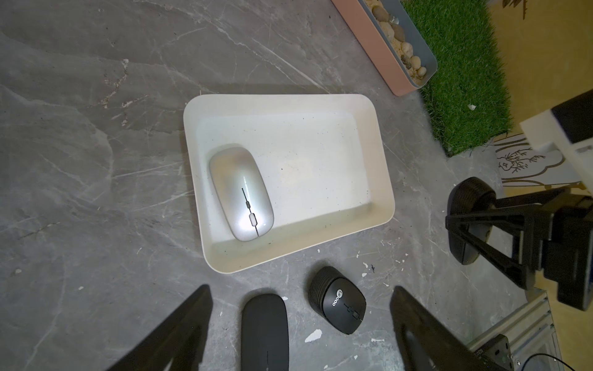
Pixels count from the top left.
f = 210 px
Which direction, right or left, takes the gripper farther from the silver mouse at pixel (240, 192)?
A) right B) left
A)

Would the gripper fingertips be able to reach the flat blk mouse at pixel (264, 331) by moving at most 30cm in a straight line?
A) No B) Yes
B)

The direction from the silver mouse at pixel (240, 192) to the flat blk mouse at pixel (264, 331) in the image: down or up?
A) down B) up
A)

